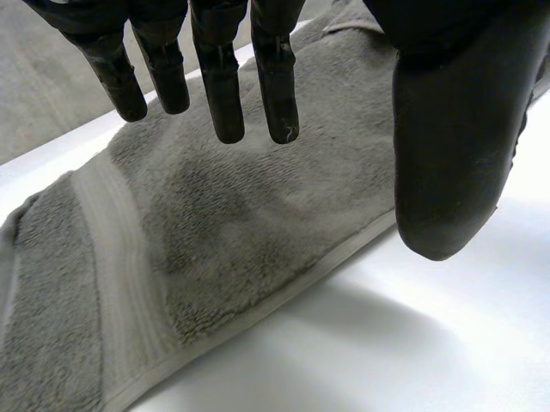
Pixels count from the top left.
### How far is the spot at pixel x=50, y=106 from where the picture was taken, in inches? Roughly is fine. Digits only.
24

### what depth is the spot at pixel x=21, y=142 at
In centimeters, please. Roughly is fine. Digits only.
59

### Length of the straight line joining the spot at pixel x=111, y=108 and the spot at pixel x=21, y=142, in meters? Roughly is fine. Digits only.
0.17

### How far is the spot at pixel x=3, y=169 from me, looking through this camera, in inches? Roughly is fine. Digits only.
22

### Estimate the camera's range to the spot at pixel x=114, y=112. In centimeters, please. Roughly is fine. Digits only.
66

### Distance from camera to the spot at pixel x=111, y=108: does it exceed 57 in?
no

